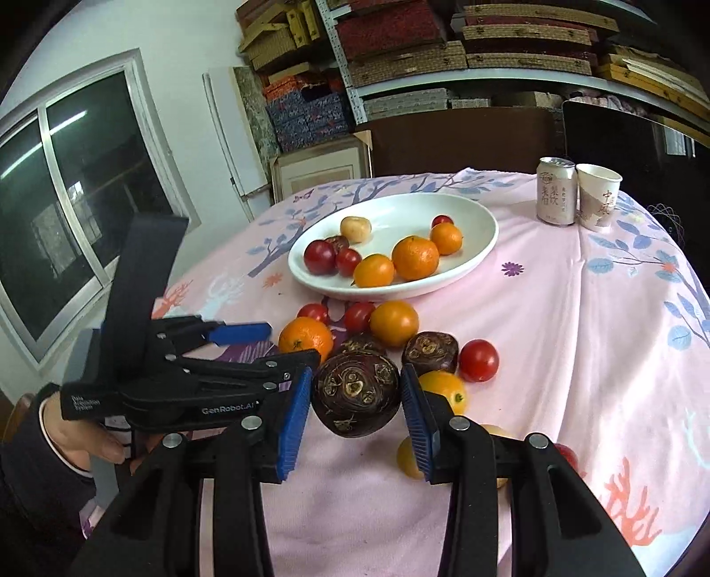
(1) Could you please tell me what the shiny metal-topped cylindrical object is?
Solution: A drink can
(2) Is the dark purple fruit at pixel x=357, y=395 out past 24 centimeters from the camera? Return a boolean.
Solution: false
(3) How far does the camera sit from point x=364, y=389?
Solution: 10.6 centimeters from the camera.
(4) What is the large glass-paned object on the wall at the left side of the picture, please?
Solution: A window
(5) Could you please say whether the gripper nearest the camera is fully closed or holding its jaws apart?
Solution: Its jaws are apart, with a dark round item between them.
